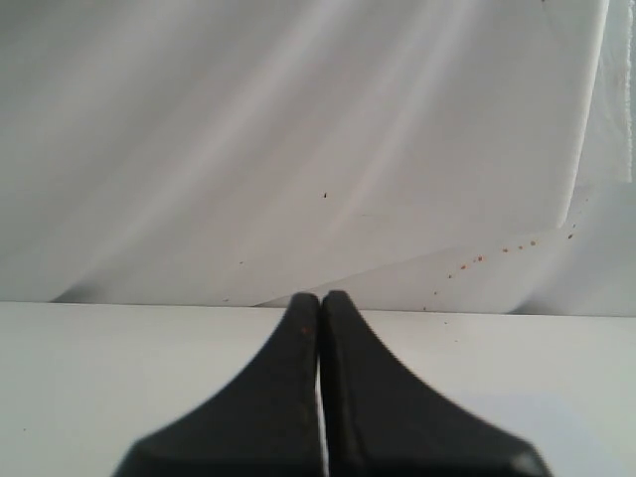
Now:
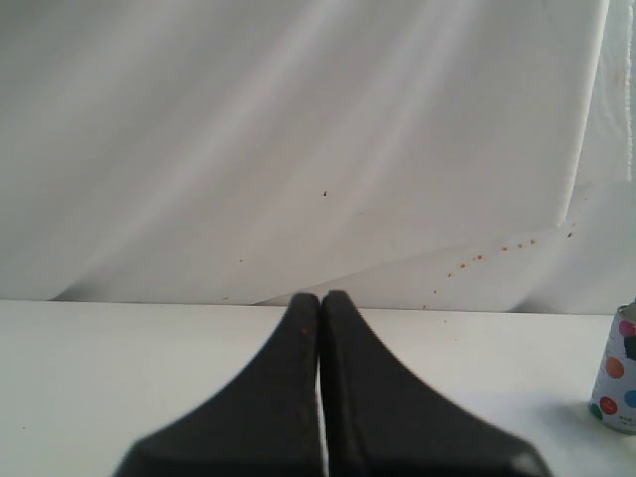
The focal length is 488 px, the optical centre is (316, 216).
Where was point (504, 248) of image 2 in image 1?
[504, 250]
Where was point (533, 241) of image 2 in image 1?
[533, 243]
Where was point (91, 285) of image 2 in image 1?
[92, 287]
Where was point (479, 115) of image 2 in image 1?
[479, 117]
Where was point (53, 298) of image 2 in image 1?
[53, 300]
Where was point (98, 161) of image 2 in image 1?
[99, 163]
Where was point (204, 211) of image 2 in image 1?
[204, 212]
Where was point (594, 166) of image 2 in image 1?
[595, 167]
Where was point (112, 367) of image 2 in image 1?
[112, 368]
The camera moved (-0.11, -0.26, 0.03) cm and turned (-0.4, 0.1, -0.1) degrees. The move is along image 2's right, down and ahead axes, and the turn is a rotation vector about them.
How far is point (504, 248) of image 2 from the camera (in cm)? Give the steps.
Match in image 1: (504, 250)
Lens distortion: small
Corrected for the turn = (504, 250) rotated by (0.4, -0.1, 0.1) degrees = (503, 247)
Shift in x = 503 - 504 = -1 px, too small to triangulate
Depth ≈ 80.9 cm
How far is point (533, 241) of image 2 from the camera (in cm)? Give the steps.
Match in image 1: (533, 243)
Lens distortion: small
Corrected for the turn = (533, 243) rotated by (0.4, -0.1, 0.1) degrees = (532, 240)
Shift in x = 532 - 533 = -1 px, too small to triangulate
Depth ≈ 81.4 cm
